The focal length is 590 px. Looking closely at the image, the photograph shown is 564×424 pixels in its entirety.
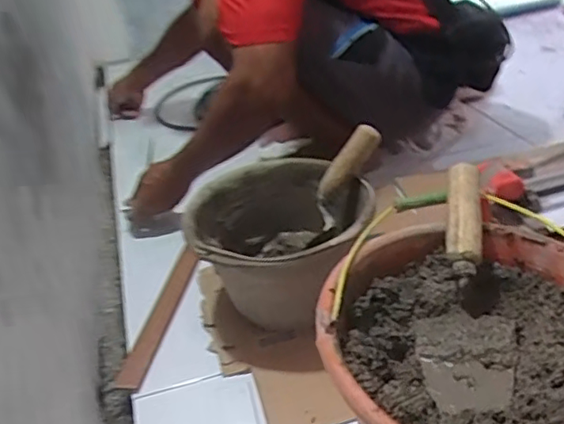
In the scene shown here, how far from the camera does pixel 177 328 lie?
2.687 feet

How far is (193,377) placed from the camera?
0.745m

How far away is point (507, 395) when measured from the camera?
19.49 inches

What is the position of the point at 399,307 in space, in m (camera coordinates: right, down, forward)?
(0.119, 0.096, 0.592)

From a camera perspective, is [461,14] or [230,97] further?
[461,14]

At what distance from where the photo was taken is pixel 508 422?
1.378 feet

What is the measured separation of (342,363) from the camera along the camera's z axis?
0.472m

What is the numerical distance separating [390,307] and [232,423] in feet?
0.789

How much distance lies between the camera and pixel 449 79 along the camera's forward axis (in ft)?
3.442

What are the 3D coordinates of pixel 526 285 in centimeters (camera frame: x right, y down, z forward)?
(24.1, 7.3, 57.8)

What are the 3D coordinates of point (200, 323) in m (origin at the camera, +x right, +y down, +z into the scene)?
(-0.114, 0.156, 0.820)

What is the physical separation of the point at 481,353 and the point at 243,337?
0.348 m

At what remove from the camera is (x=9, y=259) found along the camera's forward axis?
0.508 meters

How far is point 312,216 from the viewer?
0.928m

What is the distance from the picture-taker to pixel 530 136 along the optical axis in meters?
1.226

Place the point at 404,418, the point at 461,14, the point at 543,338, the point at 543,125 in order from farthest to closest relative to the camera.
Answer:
the point at 543,125 → the point at 461,14 → the point at 543,338 → the point at 404,418

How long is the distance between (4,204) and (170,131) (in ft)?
3.043

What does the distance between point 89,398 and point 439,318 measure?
1.301 ft

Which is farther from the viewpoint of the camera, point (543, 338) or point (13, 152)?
point (13, 152)

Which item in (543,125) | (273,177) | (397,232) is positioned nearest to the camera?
(397,232)

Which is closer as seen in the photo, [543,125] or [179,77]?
[543,125]

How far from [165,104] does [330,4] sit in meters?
0.872

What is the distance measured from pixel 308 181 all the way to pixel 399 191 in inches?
10.79
